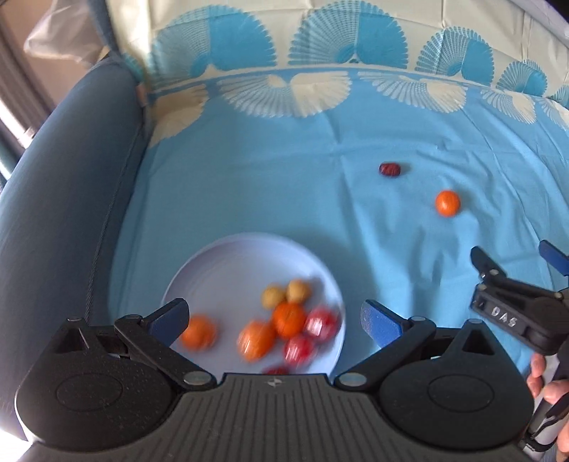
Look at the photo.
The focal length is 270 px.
From the orange at (x=289, y=316), is the blue cloth at (x=299, y=178) down or up in the frame? Answer in JSON.
=> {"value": "up"}
With the camera as the reference point, is the blue cloth at (x=299, y=178) farther or closer than the orange at (x=289, y=316)? Answer in JSON.
=> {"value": "farther"}
Would the orange at (x=289, y=316) turn out too wide for fingers spreading to 0.01 m? Answer in JSON.
=> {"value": true}
